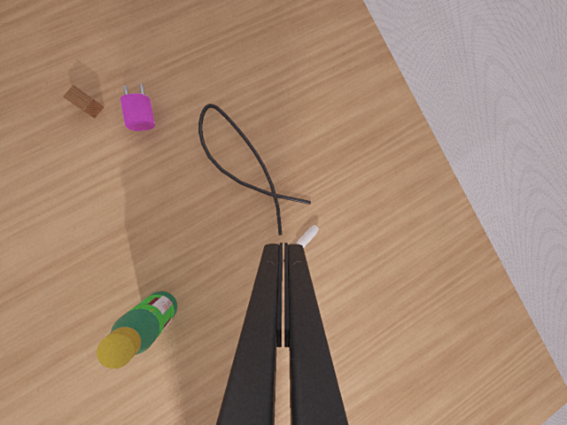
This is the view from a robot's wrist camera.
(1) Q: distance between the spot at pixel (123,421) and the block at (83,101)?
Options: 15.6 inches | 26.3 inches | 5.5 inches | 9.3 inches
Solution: 15.6 inches
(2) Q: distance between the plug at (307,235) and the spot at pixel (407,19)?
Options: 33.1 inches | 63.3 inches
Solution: 63.3 inches
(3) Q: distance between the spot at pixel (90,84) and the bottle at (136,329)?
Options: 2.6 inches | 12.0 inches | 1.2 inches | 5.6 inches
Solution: 12.0 inches
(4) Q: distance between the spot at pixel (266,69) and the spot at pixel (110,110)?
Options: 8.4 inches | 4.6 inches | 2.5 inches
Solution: 8.4 inches
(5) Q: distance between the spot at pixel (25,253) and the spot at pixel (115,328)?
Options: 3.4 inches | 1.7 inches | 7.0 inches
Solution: 7.0 inches
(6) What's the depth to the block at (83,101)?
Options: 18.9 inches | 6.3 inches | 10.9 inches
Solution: 10.9 inches
